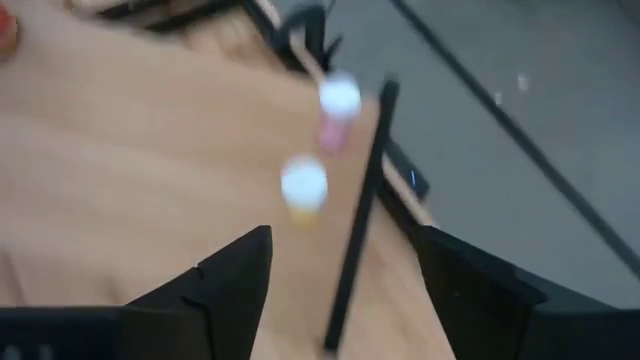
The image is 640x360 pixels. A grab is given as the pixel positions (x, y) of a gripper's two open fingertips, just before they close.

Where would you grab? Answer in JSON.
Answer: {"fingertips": [[303, 112], [368, 127]]}

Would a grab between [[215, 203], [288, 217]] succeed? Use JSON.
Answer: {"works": false, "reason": "finger_hits_object"}

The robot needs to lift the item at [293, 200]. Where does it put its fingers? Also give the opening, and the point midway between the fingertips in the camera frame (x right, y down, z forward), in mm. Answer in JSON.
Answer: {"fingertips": [[266, 197], [339, 202]], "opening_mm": 47, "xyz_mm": [-9, 12, 209]}

